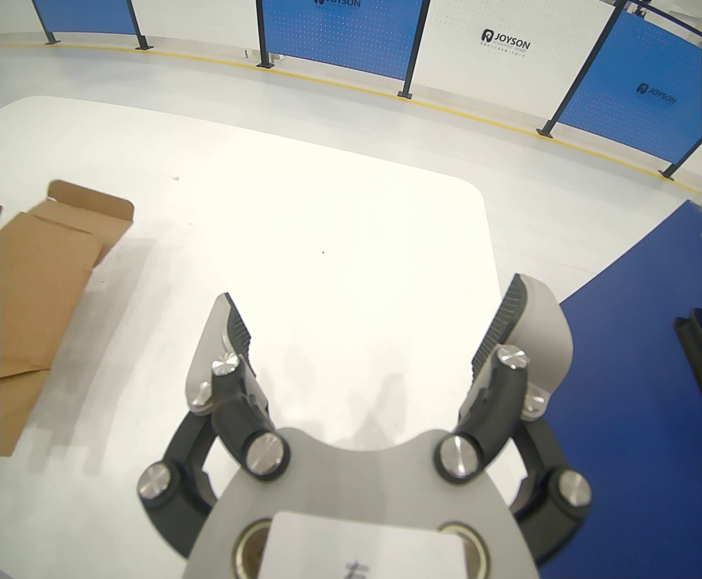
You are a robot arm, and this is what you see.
**In this picture, how far from the camera is point (294, 33)?**
2.37 m

**Find the distance between point (628, 121) and the camera.**
2.18 m

**Calculate the distance from point (628, 121) to point (581, 153).**
0.44 m

**Which object lies further away from the lens, point (128, 233) or point (581, 153)?**
point (581, 153)

**From the camera, how far is point (284, 176)?**
0.41 m

